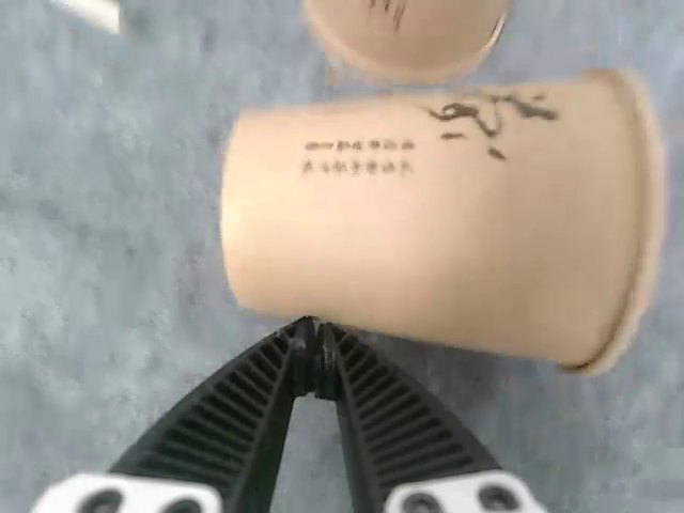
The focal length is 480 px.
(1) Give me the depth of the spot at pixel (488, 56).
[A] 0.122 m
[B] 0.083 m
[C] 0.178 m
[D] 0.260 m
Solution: [C]
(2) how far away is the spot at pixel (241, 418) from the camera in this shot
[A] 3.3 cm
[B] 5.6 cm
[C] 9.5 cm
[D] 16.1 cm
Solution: [C]
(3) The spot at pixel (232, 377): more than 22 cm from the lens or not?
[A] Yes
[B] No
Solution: [B]
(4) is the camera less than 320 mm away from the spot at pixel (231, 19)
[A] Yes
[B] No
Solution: [A]
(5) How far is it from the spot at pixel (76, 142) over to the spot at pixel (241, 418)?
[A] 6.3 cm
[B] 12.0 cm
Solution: [B]
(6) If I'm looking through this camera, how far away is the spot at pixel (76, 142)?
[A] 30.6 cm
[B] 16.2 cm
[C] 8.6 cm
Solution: [B]
